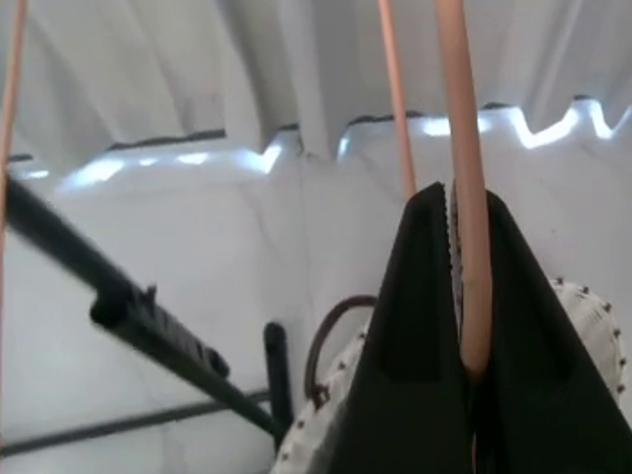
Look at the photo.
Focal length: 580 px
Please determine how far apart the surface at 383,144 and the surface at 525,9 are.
427 mm

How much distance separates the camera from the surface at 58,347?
1186 mm

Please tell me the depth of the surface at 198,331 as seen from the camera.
1173 mm

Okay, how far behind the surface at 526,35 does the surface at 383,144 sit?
244 mm

